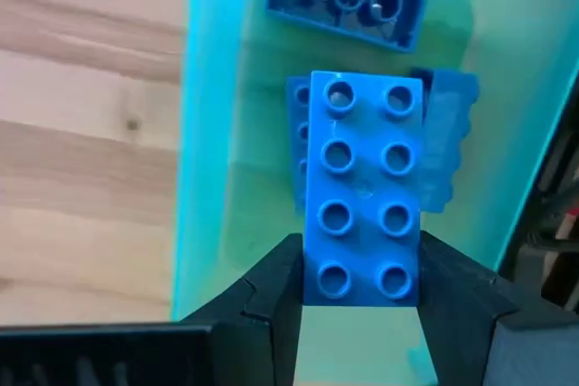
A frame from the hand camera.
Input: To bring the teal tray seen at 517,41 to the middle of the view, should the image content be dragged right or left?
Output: Left
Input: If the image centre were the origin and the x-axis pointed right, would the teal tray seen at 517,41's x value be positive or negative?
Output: Positive
